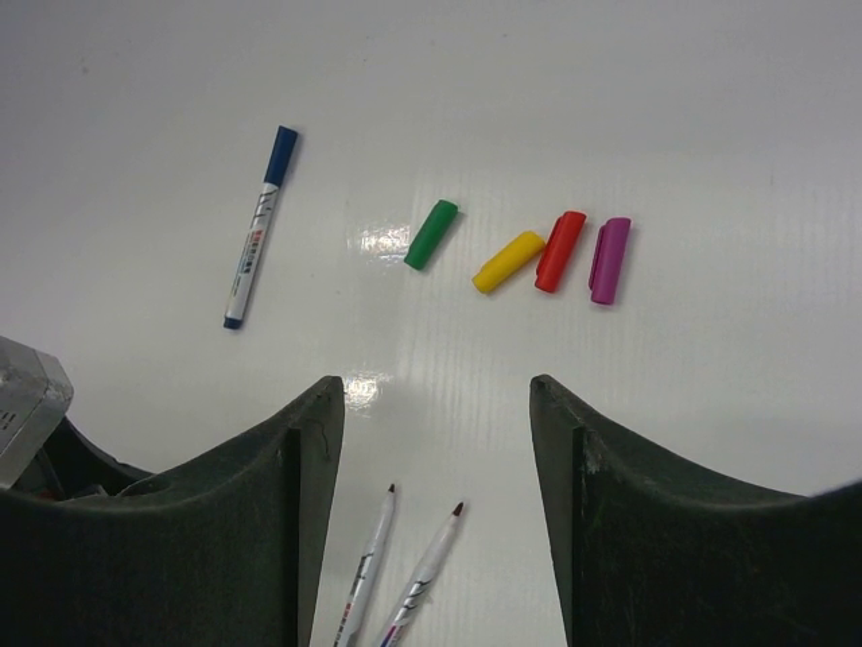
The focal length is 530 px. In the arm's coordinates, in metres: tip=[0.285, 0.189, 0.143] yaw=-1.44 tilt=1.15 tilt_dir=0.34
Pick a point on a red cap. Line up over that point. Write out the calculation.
Red cap: at (570, 223)
Spot straight below the gripper: (547, 411)
Error right in the image ≈ 0.019 m
Error up in the image ≈ 0.091 m
Image right, in the arm's axes = (cos(yaw), sin(yaw)) = (cos(-1.44), sin(-1.44)) = (0.130, -0.991)
Image up, in the arm's axes = (-sin(yaw), cos(yaw)) = (0.991, 0.130)
Move = error right × image right + error up × image up = 0.019 × (0.130, -0.991) + 0.091 × (0.991, 0.130) = (0.093, -0.007) m
New position = tip + move = (0.285, 0.189) + (0.093, -0.007) = (0.378, 0.182) m
Length of the move = √(0.093² + (-0.007)²) = 0.093 m
Lined up already (within 0.02 m)? 0.093 ≥ 0.02, so no
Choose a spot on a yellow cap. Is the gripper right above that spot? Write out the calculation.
Yellow cap: at (516, 255)
Spot straight below the gripper: (547, 411)
Error right in the image ≈ -0.010 m
Error up in the image ≈ 0.080 m
Image right, in the arm's axes = (cos(yaw), sin(yaw)) = (cos(-1.44), sin(-1.44)) = (0.130, -0.991)
Image up, in the arm's axes = (-sin(yaw), cos(yaw)) = (0.991, 0.130)
Move = error right × image right + error up × image up = -0.010 × (0.130, -0.991) + 0.080 × (0.991, 0.130) = (0.078, 0.020) m
New position = tip + move = (0.285, 0.189) + (0.078, 0.020) = (0.363, 0.209) m
Length of the move = √(0.078² + 0.020²) = 0.081 m
Lined up (within 0.02 m)? 0.081 ≥ 0.02, so no
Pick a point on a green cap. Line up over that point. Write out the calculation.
Green cap: at (445, 212)
Spot straight below the gripper: (547, 411)
Error right in the image ≈ -0.049 m
Error up in the image ≈ 0.110 m
Image right, in the arm's axes = (cos(yaw), sin(yaw)) = (cos(-1.44), sin(-1.44)) = (0.130, -0.991)
Image up, in the arm's axes = (-sin(yaw), cos(yaw)) = (0.991, 0.130)
Move = error right × image right + error up × image up = -0.049 × (0.130, -0.991) + 0.110 × (0.991, 0.130) = (0.103, 0.063) m
New position = tip + move = (0.285, 0.189) + (0.103, 0.063) = (0.388, 0.252) m
Length of the move = √(0.103² + 0.063²) = 0.121 m
Lined up already (within 0.02 m)? 0.121 ≥ 0.02, so no
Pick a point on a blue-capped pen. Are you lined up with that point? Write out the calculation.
Blue-capped pen: at (286, 138)
Spot straight below the gripper: (547, 411)
Error right in the image ≈ -0.161 m
Error up in the image ≈ 0.185 m
Image right, in the arm's axes = (cos(yaw), sin(yaw)) = (cos(-1.44), sin(-1.44)) = (0.130, -0.991)
Image up, in the arm's axes = (-sin(yaw), cos(yaw)) = (0.991, 0.130)
Move = error right × image right + error up × image up = -0.161 × (0.130, -0.991) + 0.185 × (0.991, 0.130) = (0.162, 0.184) m
New position = tip + move = (0.285, 0.189) + (0.162, 0.184) = (0.447, 0.373) m
Length of the move = √(0.162² + 0.184²) = 0.245 m
Lined up (within 0.02 m)? 0.245 ≥ 0.02, so no
